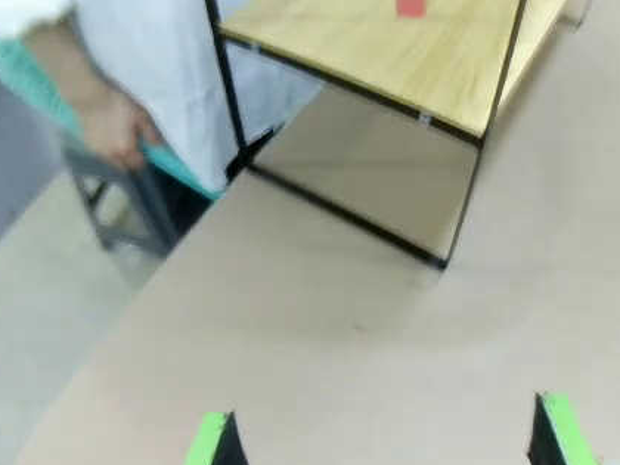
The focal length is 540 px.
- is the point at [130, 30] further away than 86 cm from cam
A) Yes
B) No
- B
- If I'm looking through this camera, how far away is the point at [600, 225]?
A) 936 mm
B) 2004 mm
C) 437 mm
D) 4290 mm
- C
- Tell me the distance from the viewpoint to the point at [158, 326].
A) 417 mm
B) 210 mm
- A
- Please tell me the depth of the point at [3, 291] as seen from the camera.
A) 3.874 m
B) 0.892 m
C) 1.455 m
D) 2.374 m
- C
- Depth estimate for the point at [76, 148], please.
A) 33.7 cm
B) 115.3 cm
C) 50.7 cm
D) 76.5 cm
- B
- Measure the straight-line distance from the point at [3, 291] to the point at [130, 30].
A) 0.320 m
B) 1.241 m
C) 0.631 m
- B
